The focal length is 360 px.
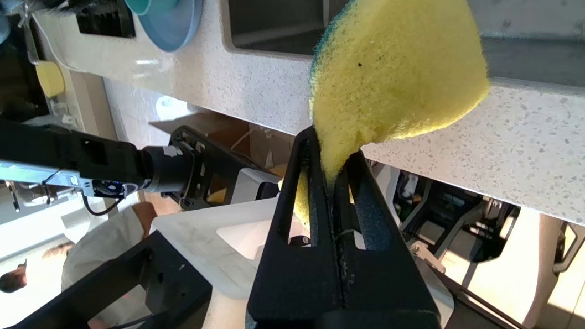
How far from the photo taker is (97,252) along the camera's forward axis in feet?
4.02

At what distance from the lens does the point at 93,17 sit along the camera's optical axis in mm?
823

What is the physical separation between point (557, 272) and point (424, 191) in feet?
1.30

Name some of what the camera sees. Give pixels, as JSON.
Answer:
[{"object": "sponge", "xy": [400, 59]}]

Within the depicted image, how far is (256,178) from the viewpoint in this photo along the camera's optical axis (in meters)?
0.60

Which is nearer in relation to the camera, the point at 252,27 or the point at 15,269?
the point at 252,27

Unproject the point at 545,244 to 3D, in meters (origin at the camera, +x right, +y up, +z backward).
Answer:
(0.664, -0.211, -0.950)

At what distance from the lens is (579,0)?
0.41 m

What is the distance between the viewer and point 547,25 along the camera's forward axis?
0.43 m

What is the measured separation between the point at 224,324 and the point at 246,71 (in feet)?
1.13

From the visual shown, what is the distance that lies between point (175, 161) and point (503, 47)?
21.28 inches

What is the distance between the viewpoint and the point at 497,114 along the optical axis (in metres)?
0.30

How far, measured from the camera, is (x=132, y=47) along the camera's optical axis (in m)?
0.75

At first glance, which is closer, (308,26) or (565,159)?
(565,159)

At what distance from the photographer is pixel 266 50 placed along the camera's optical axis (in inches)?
20.03

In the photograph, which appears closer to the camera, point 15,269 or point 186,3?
point 186,3

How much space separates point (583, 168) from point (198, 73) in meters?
0.53

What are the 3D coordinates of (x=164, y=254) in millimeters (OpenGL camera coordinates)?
(-117, -82, -328)
